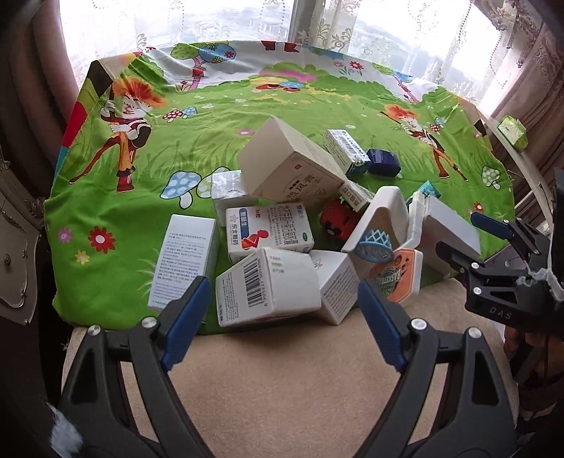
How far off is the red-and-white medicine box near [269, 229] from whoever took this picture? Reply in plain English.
Looks like 17.1 cm.
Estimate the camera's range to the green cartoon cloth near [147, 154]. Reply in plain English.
I'd estimate 25.5 cm.
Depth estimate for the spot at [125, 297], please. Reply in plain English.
The spot at [125, 297] sits about 15.5 cm away.
